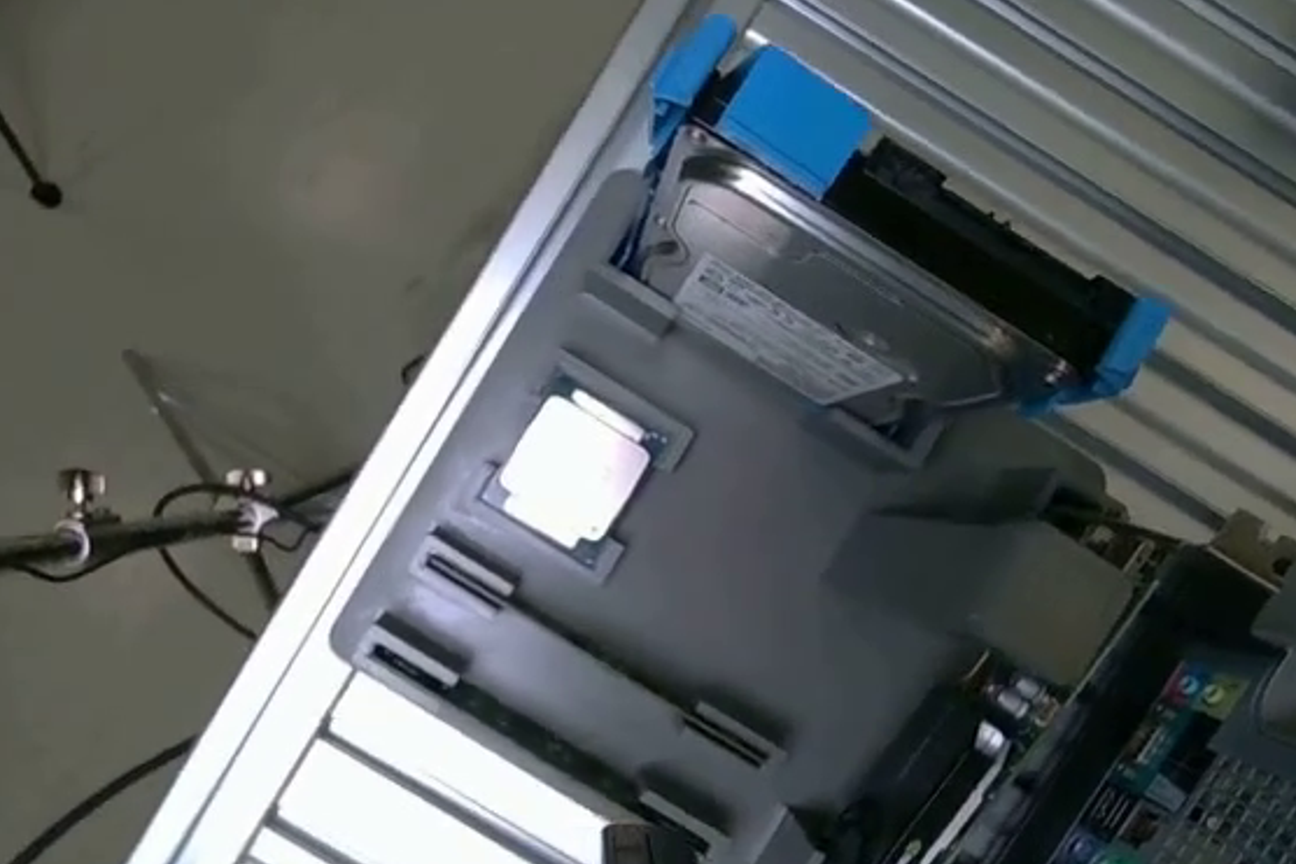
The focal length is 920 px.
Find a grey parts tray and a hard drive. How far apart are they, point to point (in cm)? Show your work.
Grey parts tray: at (877, 487), depth ≈ 33.5 cm
Hard drive: at (807, 324), depth ≈ 24.1 cm
Offset in the image plane ≈ 6.4 cm
Depth offset = 33.5 − 24.1 = 9.4 cm
Distance = √(offset in the image plane² + depth offset²) = √(6.4² + 9.4²) = 11.4 cm
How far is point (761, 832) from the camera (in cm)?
33.7
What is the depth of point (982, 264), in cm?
18.5
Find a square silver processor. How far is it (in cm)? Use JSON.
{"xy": [574, 464], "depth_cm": 32.0}
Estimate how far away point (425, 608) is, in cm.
33.4
